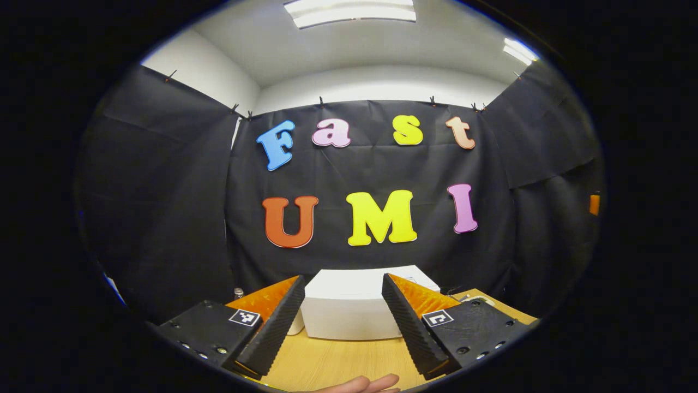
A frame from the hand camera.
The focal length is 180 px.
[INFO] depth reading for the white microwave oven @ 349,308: 0.384 metres.
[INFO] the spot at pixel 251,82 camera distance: 1.391 metres.
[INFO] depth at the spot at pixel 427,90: 1.117 metres.
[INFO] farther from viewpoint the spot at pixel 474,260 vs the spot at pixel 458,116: The spot at pixel 458,116.
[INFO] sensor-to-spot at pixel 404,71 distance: 1.297 metres.
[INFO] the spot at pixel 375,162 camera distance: 0.892 metres.
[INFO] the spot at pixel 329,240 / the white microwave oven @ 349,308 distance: 0.458 metres.
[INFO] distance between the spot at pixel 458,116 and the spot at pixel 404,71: 0.977 metres.
